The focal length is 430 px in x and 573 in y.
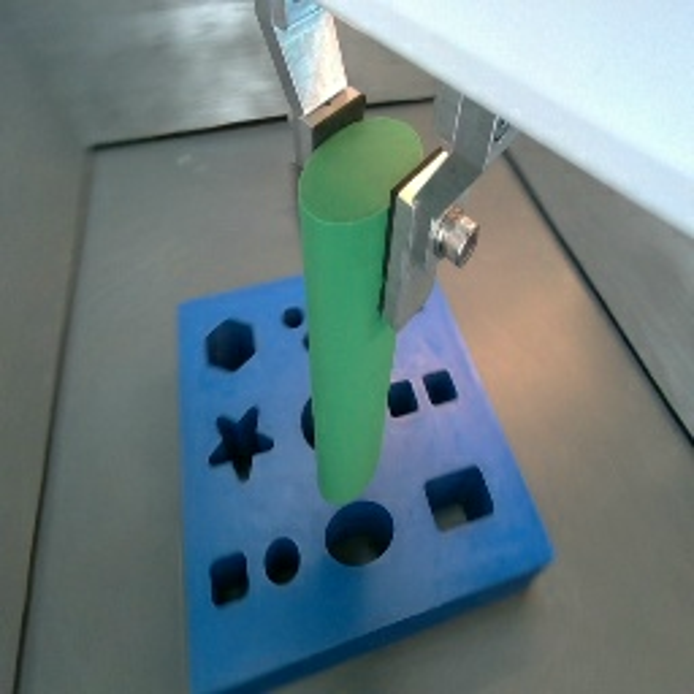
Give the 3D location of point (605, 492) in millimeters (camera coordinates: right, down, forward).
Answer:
(218, 87, 344)

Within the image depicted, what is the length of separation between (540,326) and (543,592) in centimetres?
19.9

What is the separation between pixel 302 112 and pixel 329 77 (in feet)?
0.041

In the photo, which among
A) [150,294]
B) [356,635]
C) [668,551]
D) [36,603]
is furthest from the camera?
[150,294]

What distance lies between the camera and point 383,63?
0.591m

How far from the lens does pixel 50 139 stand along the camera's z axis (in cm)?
49.3

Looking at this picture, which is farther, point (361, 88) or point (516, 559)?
point (361, 88)

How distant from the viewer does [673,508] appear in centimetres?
33.8

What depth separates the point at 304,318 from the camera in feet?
1.180

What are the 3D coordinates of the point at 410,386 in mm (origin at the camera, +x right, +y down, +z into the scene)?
(56, 21, 331)

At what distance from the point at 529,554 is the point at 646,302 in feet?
0.862

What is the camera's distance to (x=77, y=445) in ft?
1.157

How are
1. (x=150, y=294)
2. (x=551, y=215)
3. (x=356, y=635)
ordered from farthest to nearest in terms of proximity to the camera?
(x=551, y=215), (x=150, y=294), (x=356, y=635)

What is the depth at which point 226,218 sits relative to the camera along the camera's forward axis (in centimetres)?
49.4

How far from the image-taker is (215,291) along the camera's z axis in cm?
43.9

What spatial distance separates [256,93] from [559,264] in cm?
42.3

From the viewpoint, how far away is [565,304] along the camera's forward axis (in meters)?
0.441

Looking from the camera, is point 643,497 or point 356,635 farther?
point 643,497

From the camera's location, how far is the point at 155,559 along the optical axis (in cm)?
31.1

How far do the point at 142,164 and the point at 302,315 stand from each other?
0.324 m

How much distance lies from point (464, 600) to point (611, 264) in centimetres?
32.7

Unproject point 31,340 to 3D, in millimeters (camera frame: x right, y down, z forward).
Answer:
(-271, -6, 370)

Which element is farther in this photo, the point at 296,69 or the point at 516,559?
the point at 516,559
